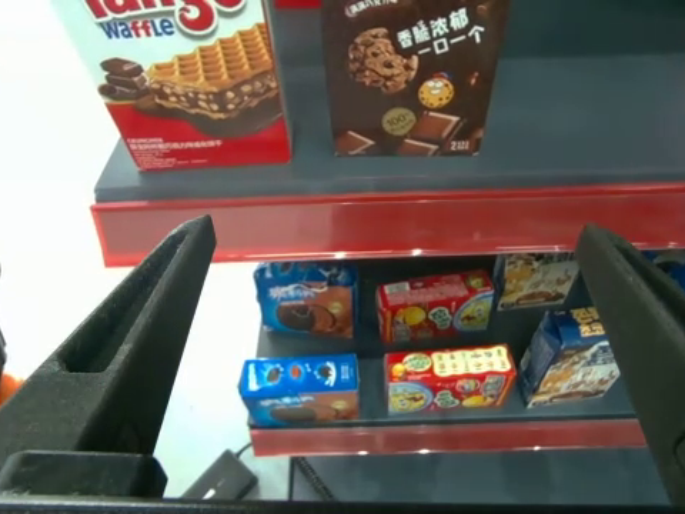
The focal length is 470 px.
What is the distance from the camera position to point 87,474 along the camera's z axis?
6.5cm

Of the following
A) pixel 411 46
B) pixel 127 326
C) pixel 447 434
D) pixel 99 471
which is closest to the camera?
pixel 99 471

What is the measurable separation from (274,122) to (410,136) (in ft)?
0.24

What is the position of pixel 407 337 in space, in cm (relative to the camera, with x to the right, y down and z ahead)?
(8.2, 10.1, 58.5)

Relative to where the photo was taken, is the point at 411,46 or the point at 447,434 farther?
the point at 447,434

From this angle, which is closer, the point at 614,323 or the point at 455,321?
the point at 614,323

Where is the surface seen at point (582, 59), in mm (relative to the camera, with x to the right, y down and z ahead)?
(164, -135, 313)

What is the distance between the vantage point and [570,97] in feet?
0.94

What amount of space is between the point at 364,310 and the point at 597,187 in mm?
398

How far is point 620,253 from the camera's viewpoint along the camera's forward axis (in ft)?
0.36

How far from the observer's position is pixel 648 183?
246mm

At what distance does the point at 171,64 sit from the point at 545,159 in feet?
0.65

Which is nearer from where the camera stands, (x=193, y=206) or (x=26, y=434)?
(x=26, y=434)

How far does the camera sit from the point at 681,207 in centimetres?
24.6

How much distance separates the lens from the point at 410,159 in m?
0.26

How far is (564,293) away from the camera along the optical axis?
59.2 cm

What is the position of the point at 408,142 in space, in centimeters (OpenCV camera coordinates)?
(3.6, -6.2, 25.4)

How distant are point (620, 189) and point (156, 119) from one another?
0.25 m

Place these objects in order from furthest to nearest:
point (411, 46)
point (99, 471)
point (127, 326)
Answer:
1. point (411, 46)
2. point (127, 326)
3. point (99, 471)

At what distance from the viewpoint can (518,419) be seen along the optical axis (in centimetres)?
52.0

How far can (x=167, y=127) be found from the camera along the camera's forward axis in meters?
0.25

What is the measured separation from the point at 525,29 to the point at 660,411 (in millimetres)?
331

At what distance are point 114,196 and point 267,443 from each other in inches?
14.78
